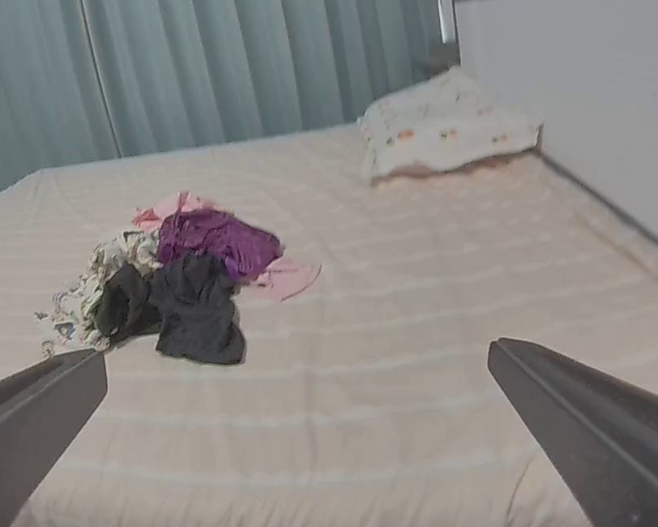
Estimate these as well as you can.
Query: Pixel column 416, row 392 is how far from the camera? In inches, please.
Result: 19.4
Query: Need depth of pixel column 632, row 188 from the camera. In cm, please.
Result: 63.1
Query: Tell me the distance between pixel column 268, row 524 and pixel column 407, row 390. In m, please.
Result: 0.207
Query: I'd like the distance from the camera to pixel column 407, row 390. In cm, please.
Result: 49.9
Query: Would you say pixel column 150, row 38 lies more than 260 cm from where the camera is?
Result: No.
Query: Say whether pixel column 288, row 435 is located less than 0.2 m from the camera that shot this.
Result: No.
